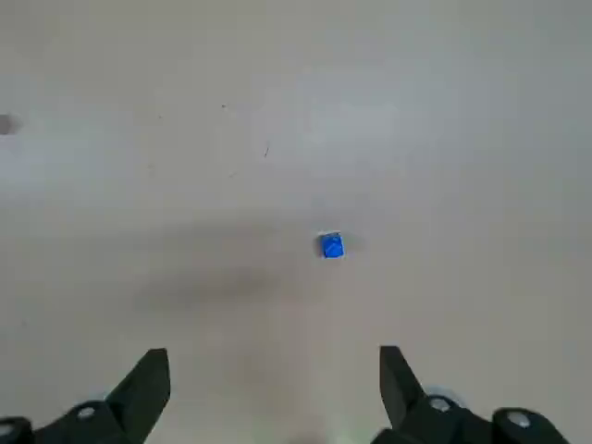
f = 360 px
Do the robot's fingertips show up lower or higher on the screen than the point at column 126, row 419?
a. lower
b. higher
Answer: b
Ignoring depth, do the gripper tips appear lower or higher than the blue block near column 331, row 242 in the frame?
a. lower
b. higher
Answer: a
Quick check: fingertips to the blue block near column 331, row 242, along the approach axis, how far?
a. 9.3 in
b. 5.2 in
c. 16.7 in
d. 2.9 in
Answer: c
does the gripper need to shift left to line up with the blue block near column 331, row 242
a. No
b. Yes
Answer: a
